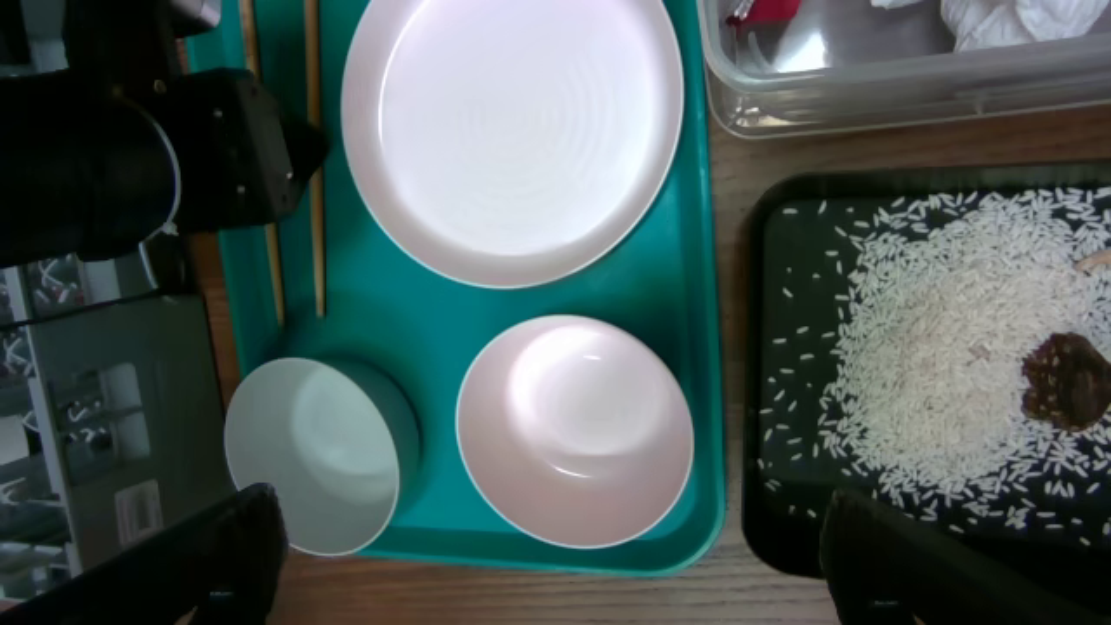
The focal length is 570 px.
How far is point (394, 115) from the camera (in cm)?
31.9
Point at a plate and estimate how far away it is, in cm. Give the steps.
Position in the image: (511, 101)
Endpoints: (344, 144), (676, 144)
Apparent size = 676 - 344 = 332 px
Real size ~ 18.1 cm
Depth = focal length * real size / apparent size = 570 * 18.1 / 332 = 31.1 cm
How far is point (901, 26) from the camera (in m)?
0.251
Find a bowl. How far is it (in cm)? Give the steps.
Position in the image: (573, 414)
Endpoints: (457, 432), (691, 432)
Apparent size = 691 - 457 = 234 px
Real size ~ 12.0 cm
Depth = focal length * real size / apparent size = 570 * 12.0 / 234 = 29.2 cm
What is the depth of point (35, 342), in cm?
29.9
